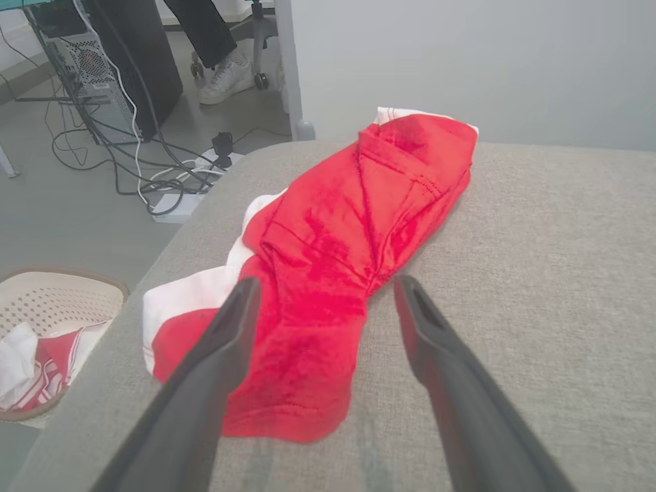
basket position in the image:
(61, 276)
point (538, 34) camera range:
48.3 centimetres
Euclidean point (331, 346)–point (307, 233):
9.1 centimetres
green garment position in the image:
No green garment visible
